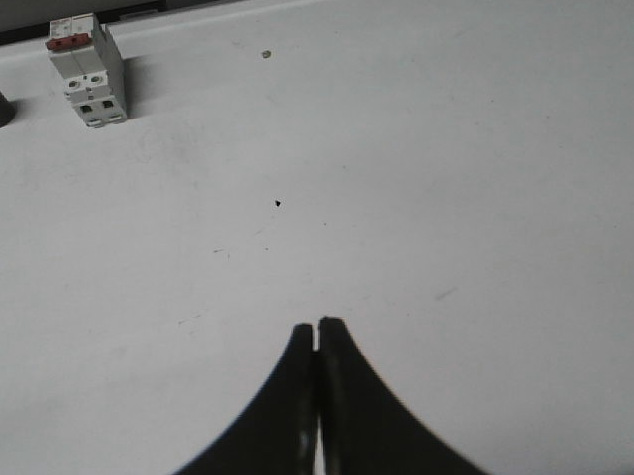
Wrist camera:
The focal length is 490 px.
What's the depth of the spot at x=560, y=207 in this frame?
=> 36.2cm
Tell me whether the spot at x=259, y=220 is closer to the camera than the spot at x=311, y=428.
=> no
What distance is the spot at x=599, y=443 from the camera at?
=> 28.4cm
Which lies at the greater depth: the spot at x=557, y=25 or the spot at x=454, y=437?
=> the spot at x=557, y=25
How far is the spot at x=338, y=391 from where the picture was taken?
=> 8.3cm
